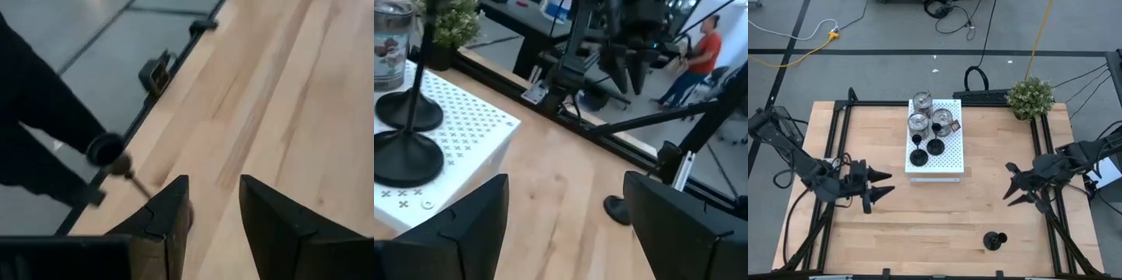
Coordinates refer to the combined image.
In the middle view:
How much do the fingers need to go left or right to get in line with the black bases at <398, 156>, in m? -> Looks like 0.125 m left.
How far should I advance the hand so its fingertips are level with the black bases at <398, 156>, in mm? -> Roughly 98 mm ahead of the tips.
